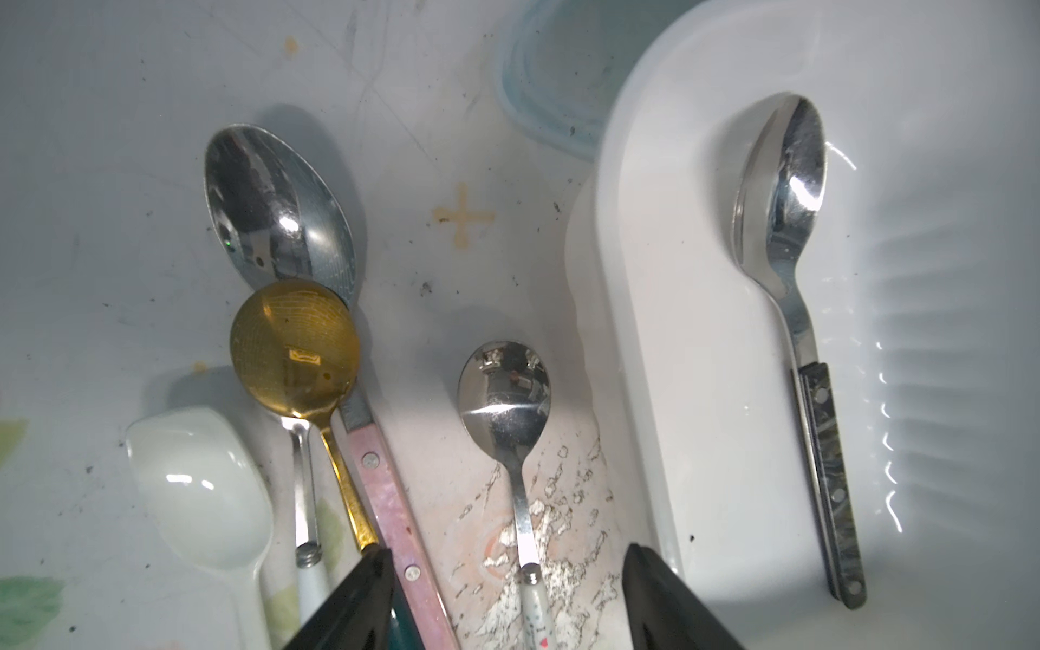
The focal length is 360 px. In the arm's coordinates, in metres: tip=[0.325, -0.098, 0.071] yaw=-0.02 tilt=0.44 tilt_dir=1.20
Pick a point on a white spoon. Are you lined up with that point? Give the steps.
White spoon: at (202, 485)
Spot straight below the gripper: (489, 460)
Offset right in the image: about -0.101 m
Offset up in the image: about 0.002 m
Image right, in the arm's axes = (cos(yaw), sin(yaw)) = (cos(-0.02), sin(-0.02)) = (1.000, -0.020)
Image up, in the arm's axes = (-sin(yaw), cos(yaw)) = (0.020, 1.000)
Move = offset right * image right + offset up * image up = -0.101 * (1.000, -0.020) + 0.002 * (0.020, 1.000) = (-0.101, 0.004) m
New position = tip + move = (0.325, -0.098) + (-0.101, 0.004) = (0.224, -0.094) m
Distance to move = sqrt((-0.101)^2 + 0.004^2) = 0.101 m
Lined up (within 0.02 m)? 0.101 >= 0.02, so no
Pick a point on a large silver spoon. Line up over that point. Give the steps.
Large silver spoon: at (276, 209)
Spot straight below the gripper: (489, 460)
Offset right in the image: about -0.069 m
Offset up in the image: about 0.087 m
Image right, in the arm's axes = (cos(yaw), sin(yaw)) = (cos(-0.02), sin(-0.02)) = (1.000, -0.020)
Image up, in the arm's axes = (-sin(yaw), cos(yaw)) = (0.020, 1.000)
Move = offset right * image right + offset up * image up = -0.069 * (1.000, -0.020) + 0.087 * (0.020, 1.000) = (-0.067, 0.088) m
New position = tip + move = (0.325, -0.098) + (-0.067, 0.088) = (0.258, -0.010) m
Distance to move = sqrt((-0.067)^2 + 0.088^2) = 0.111 m
Lined up before moving (within 0.02 m)? 0.111 >= 0.02, so no
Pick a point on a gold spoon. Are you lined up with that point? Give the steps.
Gold spoon: at (296, 348)
Spot straight below the gripper: (489, 460)
Offset right in the image: about -0.067 m
Offset up in the image: about 0.046 m
Image right, in the arm's axes = (cos(yaw), sin(yaw)) = (cos(-0.02), sin(-0.02)) = (1.000, -0.020)
Image up, in the arm's axes = (-sin(yaw), cos(yaw)) = (0.020, 1.000)
Move = offset right * image right + offset up * image up = -0.067 * (1.000, -0.020) + 0.046 * (0.020, 1.000) = (-0.066, 0.047) m
New position = tip + move = (0.325, -0.098) + (-0.066, 0.047) = (0.259, -0.051) m
Distance to move = sqrt((-0.066)^2 + 0.047^2) = 0.081 m
Lined up (within 0.02 m)? 0.081 >= 0.02, so no
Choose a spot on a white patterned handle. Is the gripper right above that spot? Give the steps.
White patterned handle: at (535, 612)
Spot straight below the gripper: (489, 460)
Offset right in the image: about 0.019 m
Offset up in the image: about -0.062 m
Image right, in the arm's axes = (cos(yaw), sin(yaw)) = (cos(-0.02), sin(-0.02)) = (1.000, -0.020)
Image up, in the arm's axes = (-sin(yaw), cos(yaw)) = (0.020, 1.000)
Move = offset right * image right + offset up * image up = 0.019 * (1.000, -0.020) + (-0.062) * (0.020, 1.000) = (0.018, -0.062) m
New position = tip + move = (0.325, -0.098) + (0.018, -0.062) = (0.343, -0.160) m
Distance to move = sqrt(0.018^2 + (-0.062)^2) = 0.065 m
Lined up (within 0.02 m)? 0.065 >= 0.02, so no
